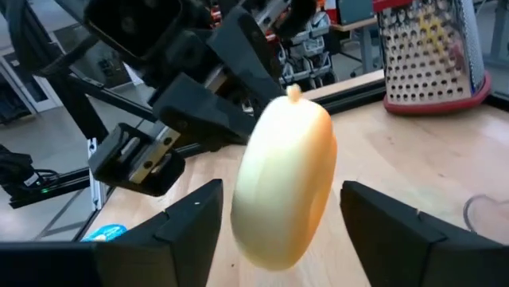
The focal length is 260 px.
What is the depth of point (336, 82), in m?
2.185
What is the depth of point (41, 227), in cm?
217.1
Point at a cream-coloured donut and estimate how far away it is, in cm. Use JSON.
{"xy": [285, 176], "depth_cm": 8.9}
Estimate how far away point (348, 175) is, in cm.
37.8
